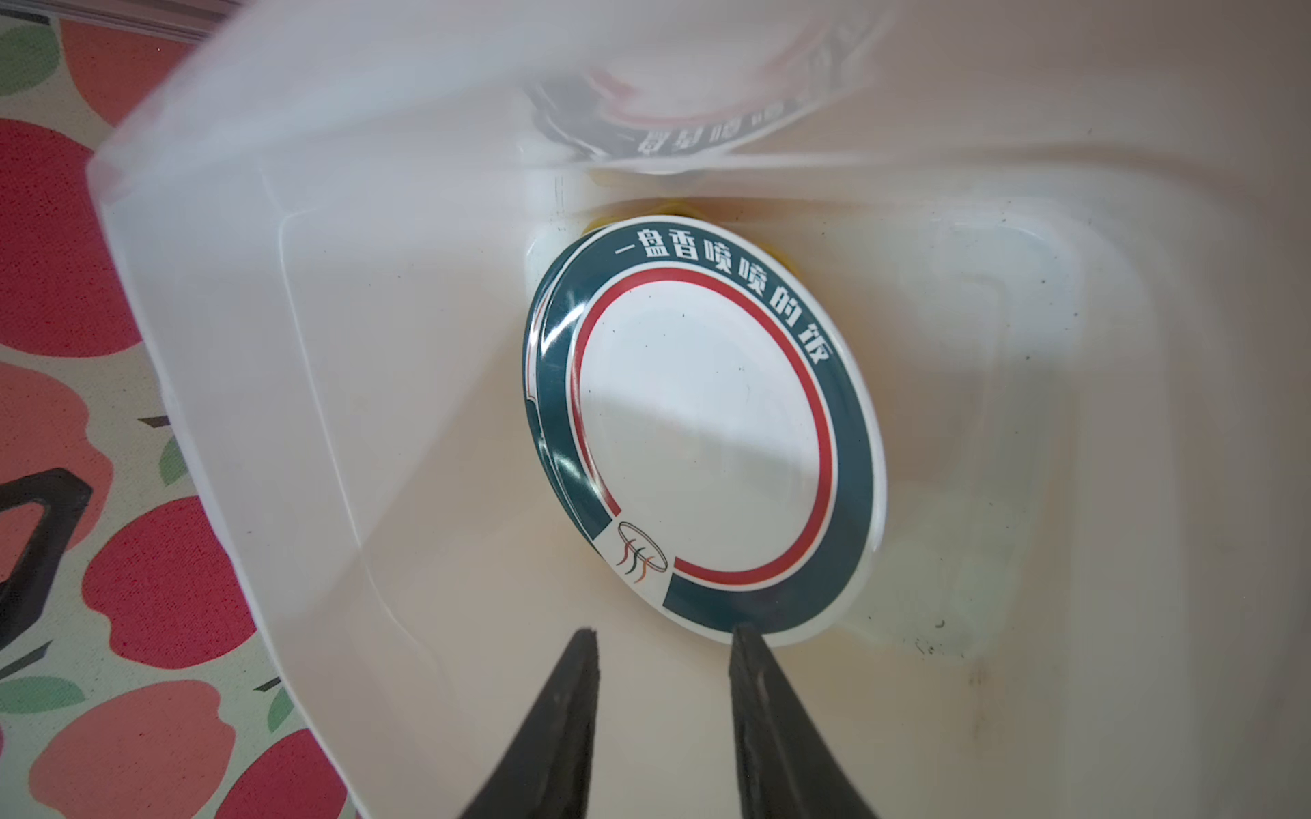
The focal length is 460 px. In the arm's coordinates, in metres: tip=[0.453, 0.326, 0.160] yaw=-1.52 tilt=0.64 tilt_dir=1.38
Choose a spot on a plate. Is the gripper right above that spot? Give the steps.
Plate: pixel (703, 422)
Spot straight below the gripper: (811, 477)
Error right in the image ≈ -0.050 m
Error up in the image ≈ 0.008 m
Image right, in the arm's axes = (cos(yaw), sin(yaw)) = (cos(-1.52), sin(-1.52)) = (0.051, -0.999)
Image up, in the arm's axes = (-sin(yaw), cos(yaw)) = (0.999, 0.051)
Move = error right * image right + error up * image up = -0.050 * (0.051, -0.999) + 0.008 * (0.999, 0.051) = (0.005, 0.050) m
New position = tip + move = (0.453, 0.326) + (0.005, 0.050) = (0.458, 0.376) m
Length of the move = sqrt(0.005^2 + 0.050^2) = 0.050 m
Lined up (within 0.02 m)? 0.050 >= 0.02, so no
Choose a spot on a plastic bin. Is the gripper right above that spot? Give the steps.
Plastic bin: pixel (1031, 197)
Spot straight below the gripper: (811, 477)
Error right in the image ≈ 0.046 m
Error up in the image ≈ 0.090 m
Image right, in the arm's axes = (cos(yaw), sin(yaw)) = (cos(-1.52), sin(-1.52)) = (0.051, -0.999)
Image up, in the arm's axes = (-sin(yaw), cos(yaw)) = (0.999, 0.051)
Move = error right * image right + error up * image up = 0.046 * (0.051, -0.999) + 0.090 * (0.999, 0.051) = (0.092, -0.041) m
New position = tip + move = (0.453, 0.326) + (0.092, -0.041) = (0.545, 0.285) m
Length of the move = sqrt(0.092^2 + (-0.041)^2) = 0.101 m
Lined up (within 0.02 m)? 0.101 >= 0.02, so no
